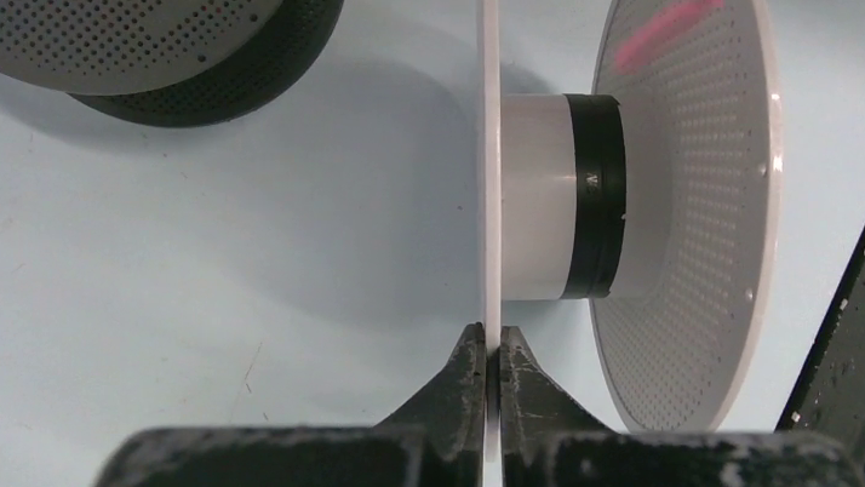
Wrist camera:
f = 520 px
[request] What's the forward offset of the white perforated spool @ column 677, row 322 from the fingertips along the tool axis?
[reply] That'd be 0.014 m.
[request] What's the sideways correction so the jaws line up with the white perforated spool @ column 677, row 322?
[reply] About 0.059 m to the right.
